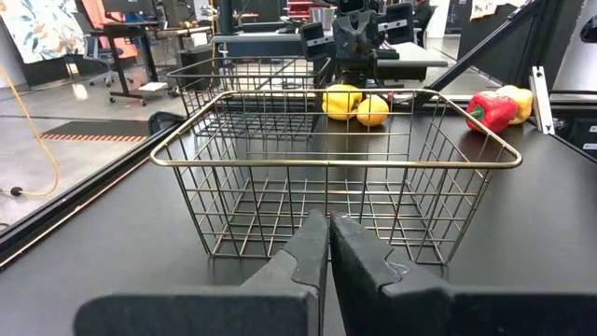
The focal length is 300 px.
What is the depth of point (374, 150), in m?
0.512
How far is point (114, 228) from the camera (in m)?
0.348
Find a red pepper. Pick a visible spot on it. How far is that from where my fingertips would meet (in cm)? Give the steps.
Where the fingertips would meet: at (329, 223), depth ≈ 11.0 cm
Red pepper: at (492, 107), depth ≈ 56.0 cm
Forward = object depth - fingertip depth = 56.0 - 11.0 = 45.0 cm
Right of the fingertips ≈ 34.6 cm
Down from the fingertips ≈ -13.7 cm
Straight-line distance = √(forward² + right² + down²) = √(45.0² + 34.6² + (-13.7)²) = 58.4 cm
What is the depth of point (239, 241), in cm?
32.8
